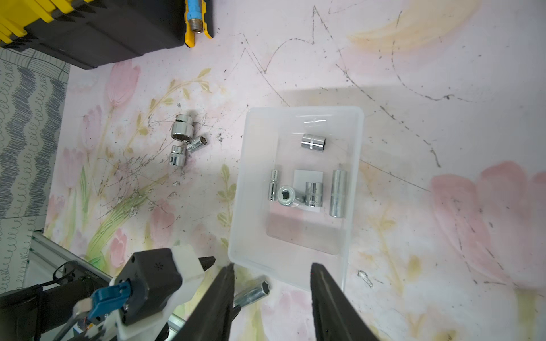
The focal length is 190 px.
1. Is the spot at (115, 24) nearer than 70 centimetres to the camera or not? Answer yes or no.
Yes
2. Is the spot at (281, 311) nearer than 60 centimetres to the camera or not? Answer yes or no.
Yes
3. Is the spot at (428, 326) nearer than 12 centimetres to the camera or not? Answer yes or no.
No
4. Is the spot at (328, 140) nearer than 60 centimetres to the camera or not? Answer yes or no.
Yes
